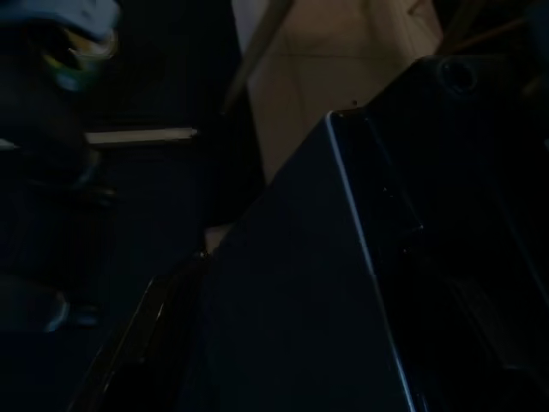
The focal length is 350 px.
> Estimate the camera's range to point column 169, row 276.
88 mm
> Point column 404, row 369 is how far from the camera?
96 mm
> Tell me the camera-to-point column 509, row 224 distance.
92 mm
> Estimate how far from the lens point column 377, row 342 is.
103 mm
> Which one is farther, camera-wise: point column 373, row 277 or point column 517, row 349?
point column 373, row 277
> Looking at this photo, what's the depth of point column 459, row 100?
111 mm
